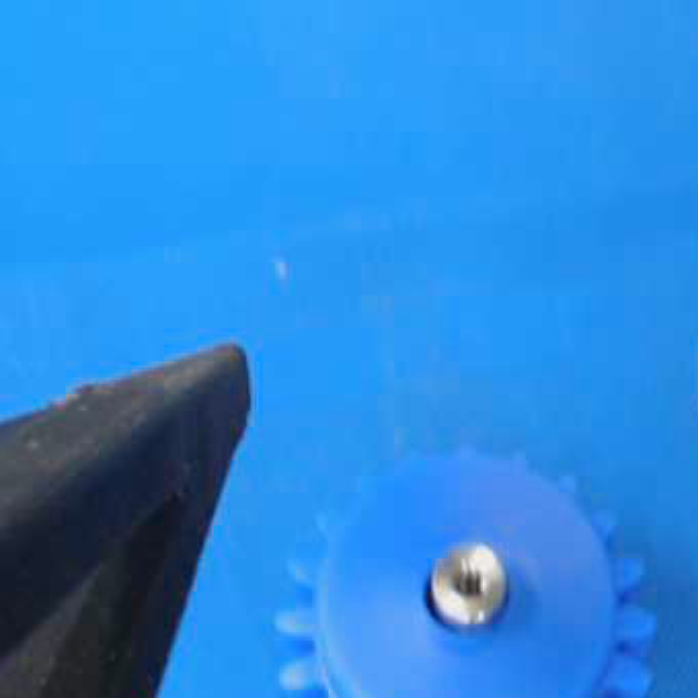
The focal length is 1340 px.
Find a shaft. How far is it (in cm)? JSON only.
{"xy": [469, 579], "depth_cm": 20.4}
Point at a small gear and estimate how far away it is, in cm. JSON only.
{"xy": [467, 635], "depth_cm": 20.1}
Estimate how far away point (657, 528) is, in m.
0.25
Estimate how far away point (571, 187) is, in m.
0.30
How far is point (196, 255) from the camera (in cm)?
28.9
